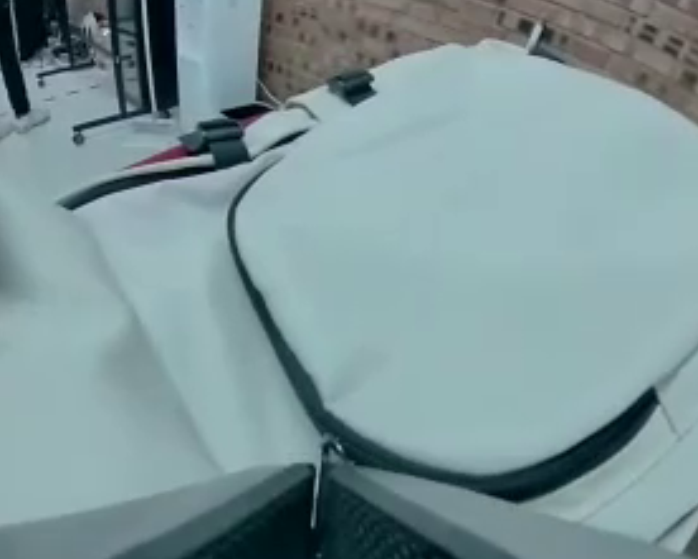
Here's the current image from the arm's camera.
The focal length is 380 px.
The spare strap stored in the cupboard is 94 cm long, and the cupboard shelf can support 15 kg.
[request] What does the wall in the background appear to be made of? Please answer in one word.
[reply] Brick
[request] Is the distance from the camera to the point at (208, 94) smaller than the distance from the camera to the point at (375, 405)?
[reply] No
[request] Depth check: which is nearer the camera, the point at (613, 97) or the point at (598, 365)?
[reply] The point at (598, 365)
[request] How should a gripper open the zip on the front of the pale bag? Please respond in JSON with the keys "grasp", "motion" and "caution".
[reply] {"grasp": "the small metal zip pull", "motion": "pull gently along the curve of the zip", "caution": "avoid pinching the loose fabric"}
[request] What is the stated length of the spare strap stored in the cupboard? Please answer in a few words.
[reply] 94 cm
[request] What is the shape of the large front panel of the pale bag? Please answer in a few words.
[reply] Broad with rounded corners
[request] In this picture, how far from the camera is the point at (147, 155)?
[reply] 1.611m
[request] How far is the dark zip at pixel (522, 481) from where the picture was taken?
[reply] 0.122m
